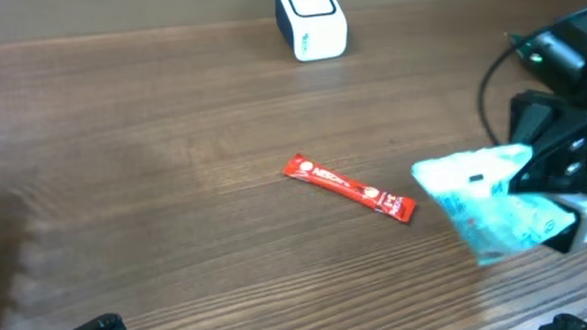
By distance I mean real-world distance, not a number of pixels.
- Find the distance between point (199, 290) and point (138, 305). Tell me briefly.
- They're about 52 millimetres apart.
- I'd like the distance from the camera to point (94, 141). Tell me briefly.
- It's roughly 542 millimetres from the lens.
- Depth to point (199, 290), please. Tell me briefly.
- Maybe 406 millimetres.
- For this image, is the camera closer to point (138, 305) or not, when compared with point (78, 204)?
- Yes
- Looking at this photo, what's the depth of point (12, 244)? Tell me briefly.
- Roughly 437 millimetres.
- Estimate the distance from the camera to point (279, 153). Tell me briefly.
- Estimated at 538 millimetres.
